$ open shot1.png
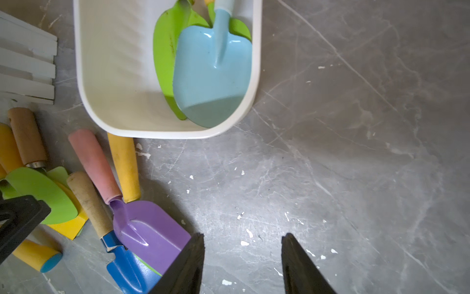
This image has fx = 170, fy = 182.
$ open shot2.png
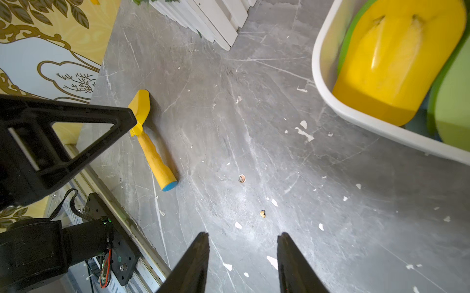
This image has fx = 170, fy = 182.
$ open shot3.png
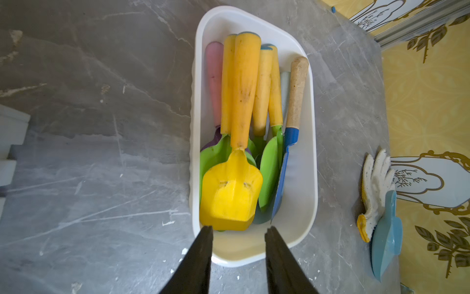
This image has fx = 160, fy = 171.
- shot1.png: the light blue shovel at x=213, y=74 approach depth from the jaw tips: 12 centimeters
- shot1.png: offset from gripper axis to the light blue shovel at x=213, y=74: 3 centimeters to the left, then 8 centimeters up
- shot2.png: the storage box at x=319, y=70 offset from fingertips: 6 centimeters to the right, then 8 centimeters up, then 8 centimeters forward
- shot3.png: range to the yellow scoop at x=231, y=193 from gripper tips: 7 centimeters
